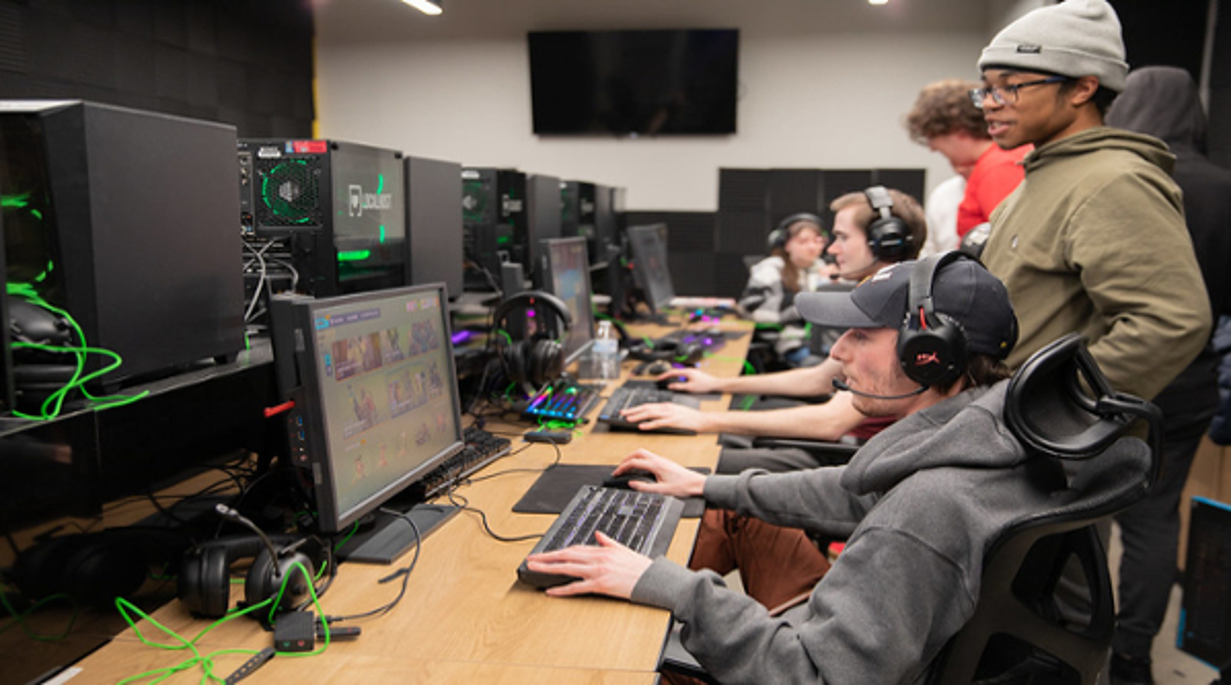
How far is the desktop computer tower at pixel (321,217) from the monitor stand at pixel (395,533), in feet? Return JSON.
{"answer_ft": 2}
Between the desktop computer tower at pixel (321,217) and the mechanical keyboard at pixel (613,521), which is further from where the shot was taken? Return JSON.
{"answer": "desktop computer tower"}
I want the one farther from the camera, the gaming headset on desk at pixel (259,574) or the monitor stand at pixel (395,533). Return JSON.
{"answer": "monitor stand"}
